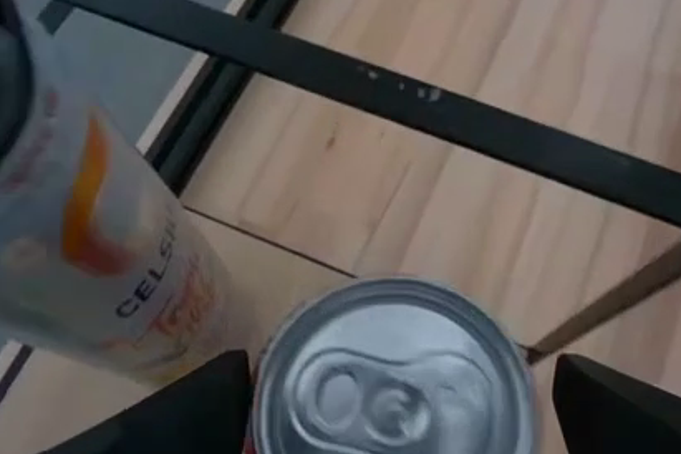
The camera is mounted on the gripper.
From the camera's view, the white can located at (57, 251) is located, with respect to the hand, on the left.
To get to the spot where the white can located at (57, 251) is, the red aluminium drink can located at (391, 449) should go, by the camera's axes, 6.2 cm left, 3.8 cm up and 0.3 cm back.
